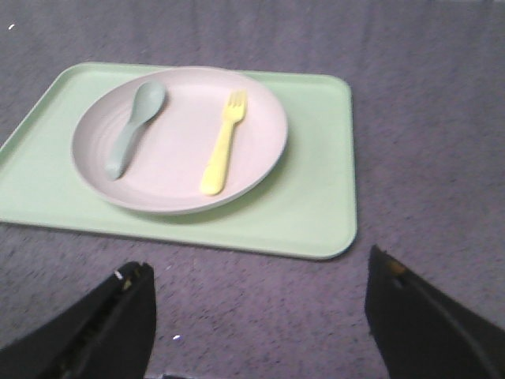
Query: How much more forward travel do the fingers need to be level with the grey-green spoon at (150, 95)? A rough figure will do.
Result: approximately 37 centimeters
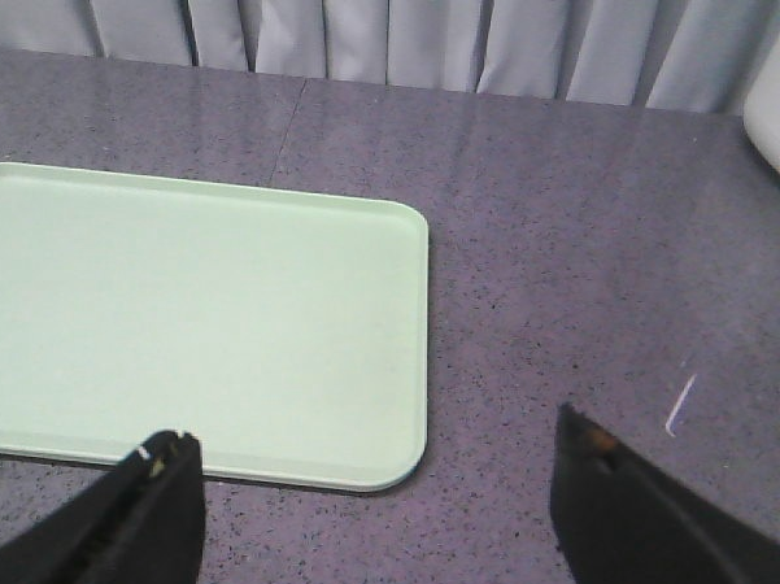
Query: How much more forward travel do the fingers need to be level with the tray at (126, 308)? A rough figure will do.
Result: approximately 29 centimeters
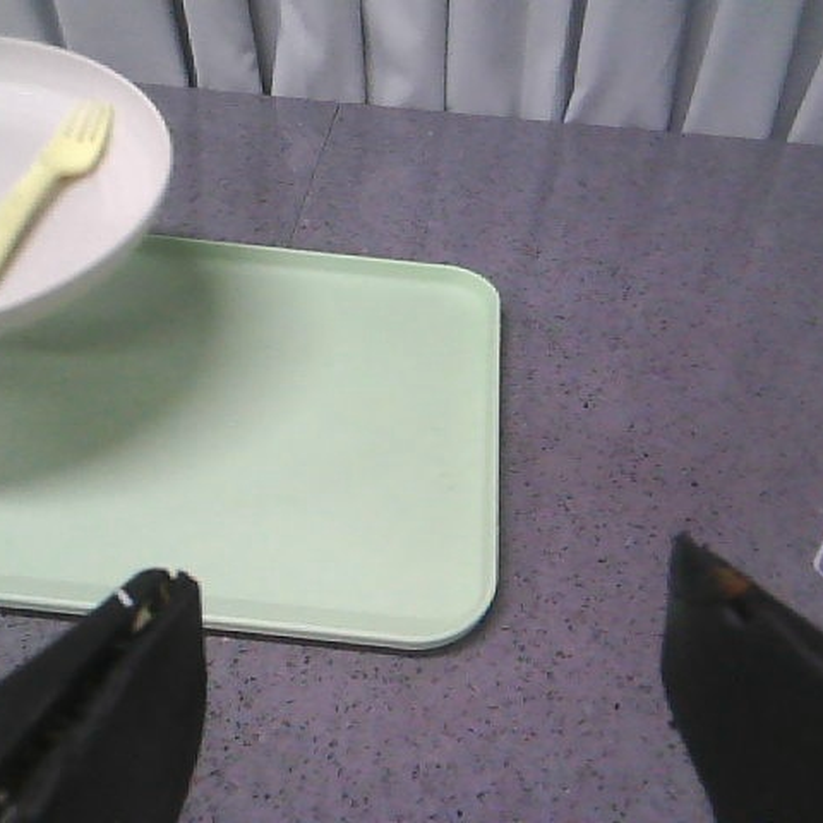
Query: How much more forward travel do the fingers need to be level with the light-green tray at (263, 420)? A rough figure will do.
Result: approximately 29 centimeters
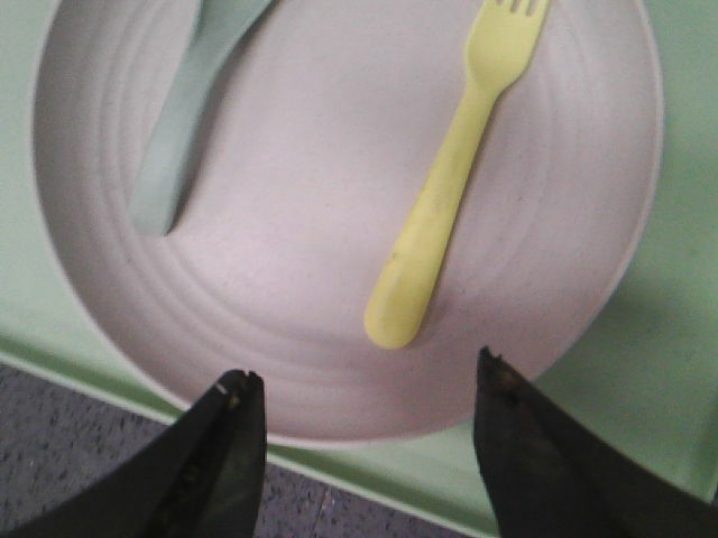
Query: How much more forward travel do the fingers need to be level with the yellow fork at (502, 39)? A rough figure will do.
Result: approximately 14 centimeters
